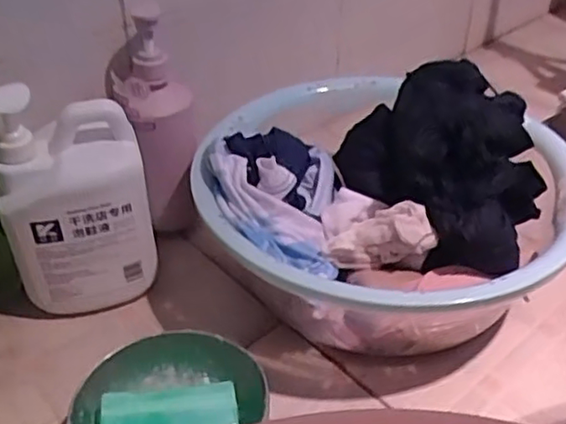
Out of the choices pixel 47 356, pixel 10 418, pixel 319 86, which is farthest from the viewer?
pixel 319 86

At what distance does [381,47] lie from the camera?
1.107 metres

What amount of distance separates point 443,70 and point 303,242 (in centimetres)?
25.3

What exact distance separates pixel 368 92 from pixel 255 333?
1.152 feet

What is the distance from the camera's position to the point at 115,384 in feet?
1.720

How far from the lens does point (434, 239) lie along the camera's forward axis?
0.591m

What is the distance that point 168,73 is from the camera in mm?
658

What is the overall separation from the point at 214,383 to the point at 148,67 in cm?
32.3

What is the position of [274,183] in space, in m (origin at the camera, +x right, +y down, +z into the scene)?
(-0.008, -0.027, 0.609)

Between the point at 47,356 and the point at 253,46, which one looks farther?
the point at 253,46

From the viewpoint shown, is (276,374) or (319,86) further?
(319,86)

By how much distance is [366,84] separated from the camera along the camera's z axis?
2.627ft

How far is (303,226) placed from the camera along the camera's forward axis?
2.003 feet

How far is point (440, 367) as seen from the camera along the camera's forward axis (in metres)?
0.610

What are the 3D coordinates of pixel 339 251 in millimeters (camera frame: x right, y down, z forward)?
(52, 37, 591)

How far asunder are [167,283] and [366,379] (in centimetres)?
24.1

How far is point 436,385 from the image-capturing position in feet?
1.961

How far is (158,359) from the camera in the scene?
544 millimetres

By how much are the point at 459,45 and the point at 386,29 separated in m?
0.260

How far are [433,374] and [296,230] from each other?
0.617ft

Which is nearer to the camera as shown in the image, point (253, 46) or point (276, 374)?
point (276, 374)

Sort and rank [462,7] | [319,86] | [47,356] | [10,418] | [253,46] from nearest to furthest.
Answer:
1. [10,418]
2. [47,356]
3. [319,86]
4. [253,46]
5. [462,7]

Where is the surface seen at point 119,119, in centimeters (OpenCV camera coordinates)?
(-15.6, -8.8, 61.0)
